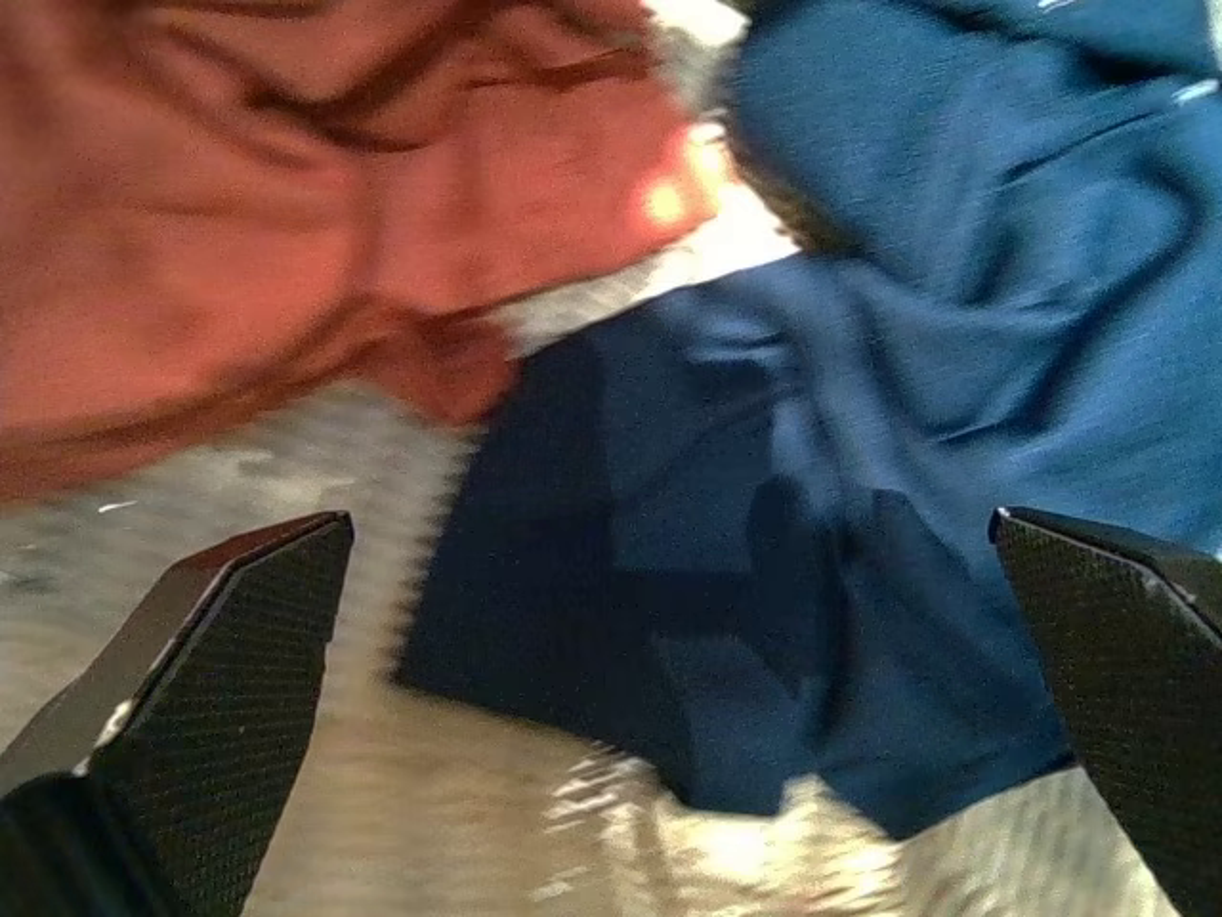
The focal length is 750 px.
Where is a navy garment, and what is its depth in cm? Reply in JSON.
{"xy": [715, 564], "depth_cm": 17.4}
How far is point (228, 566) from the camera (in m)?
0.080
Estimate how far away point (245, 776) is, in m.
0.075
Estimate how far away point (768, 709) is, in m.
0.172
